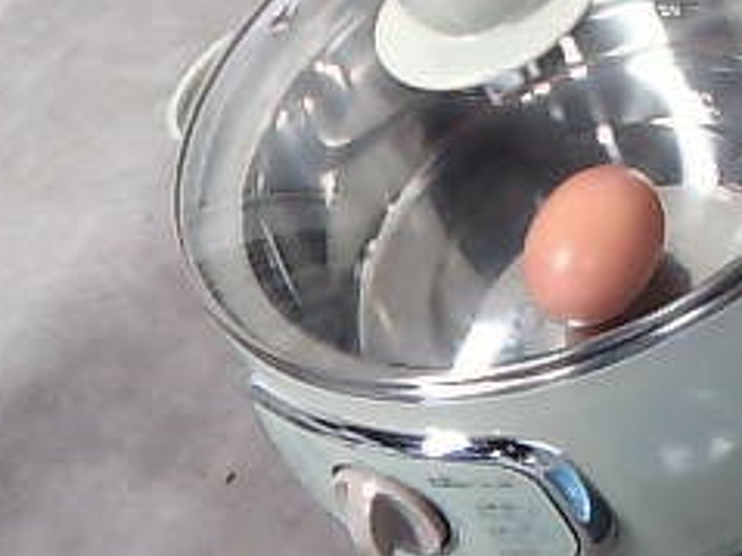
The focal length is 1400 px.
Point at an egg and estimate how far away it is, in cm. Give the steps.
Position in the image: (594, 234)
Edges: (536, 303), (652, 187)
Size in pixels = sqrt((652 - 536)**2 + (303 - 187)**2) = 164 px
Actual size ~ 5.2 cm
Depth = focal length * actual size / size in pixels = 1400 * 5.2 / 164 = 44.4 cm
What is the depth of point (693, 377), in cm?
35.3
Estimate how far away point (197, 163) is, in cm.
46.5
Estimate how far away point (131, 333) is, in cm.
64.0
